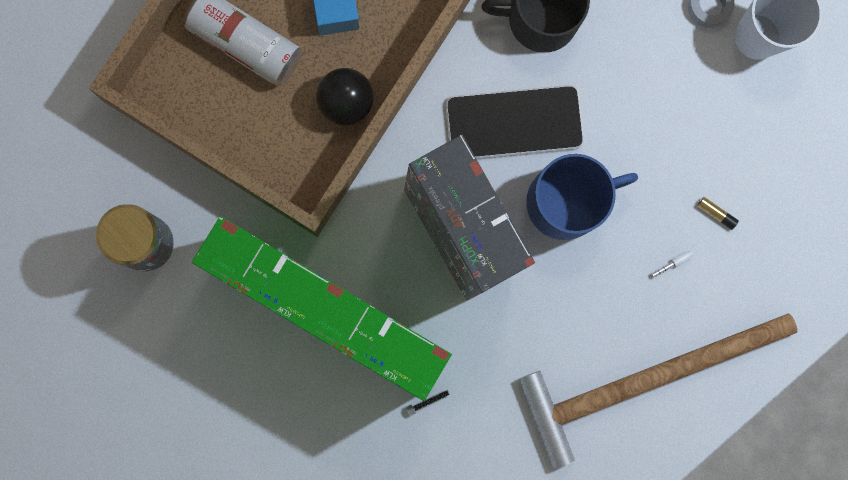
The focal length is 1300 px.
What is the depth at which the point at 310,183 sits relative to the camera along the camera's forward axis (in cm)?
152.6

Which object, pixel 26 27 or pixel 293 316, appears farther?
pixel 26 27

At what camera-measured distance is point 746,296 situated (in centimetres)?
153.8

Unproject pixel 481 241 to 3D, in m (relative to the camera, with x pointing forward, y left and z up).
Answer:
(1.309, -0.058, -0.002)

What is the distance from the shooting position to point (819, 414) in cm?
227.8

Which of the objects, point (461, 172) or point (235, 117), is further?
point (235, 117)

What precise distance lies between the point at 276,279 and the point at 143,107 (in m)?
0.324

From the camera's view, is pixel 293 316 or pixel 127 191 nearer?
pixel 293 316

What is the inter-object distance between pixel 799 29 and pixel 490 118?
372mm

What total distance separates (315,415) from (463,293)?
22.3cm

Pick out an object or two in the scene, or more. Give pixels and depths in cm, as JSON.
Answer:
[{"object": "can", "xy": [134, 238], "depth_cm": 139.4}, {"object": "mug", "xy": [573, 196], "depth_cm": 153.6}]

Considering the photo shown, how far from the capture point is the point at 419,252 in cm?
152.7

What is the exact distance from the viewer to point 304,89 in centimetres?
153.5

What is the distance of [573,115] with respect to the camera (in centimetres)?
154.0

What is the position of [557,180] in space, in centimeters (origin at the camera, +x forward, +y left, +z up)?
(153.7, -15.8, 7.0)

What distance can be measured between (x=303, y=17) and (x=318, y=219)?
0.260 metres

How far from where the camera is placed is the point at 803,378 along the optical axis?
2.283 meters

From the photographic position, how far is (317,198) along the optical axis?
152.5 cm
